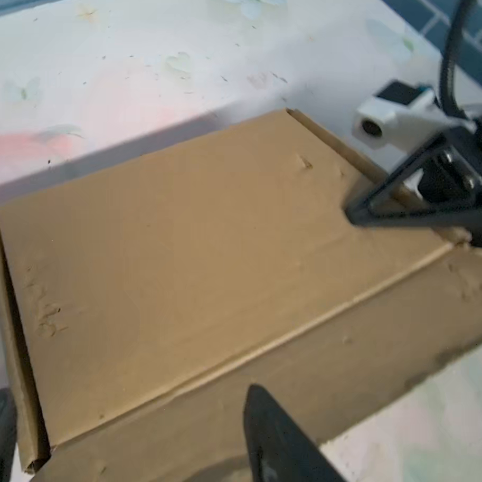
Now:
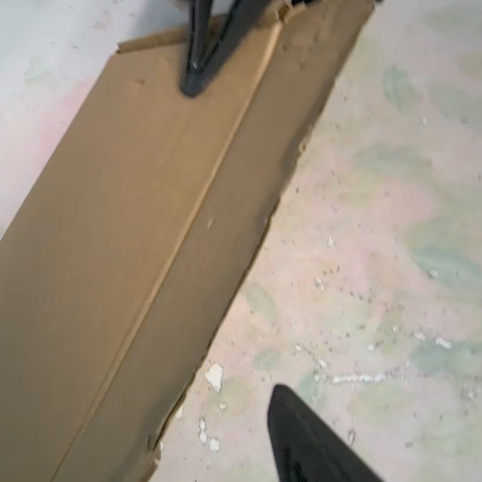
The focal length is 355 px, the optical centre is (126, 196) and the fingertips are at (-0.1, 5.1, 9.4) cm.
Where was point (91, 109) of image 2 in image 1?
[240, 141]
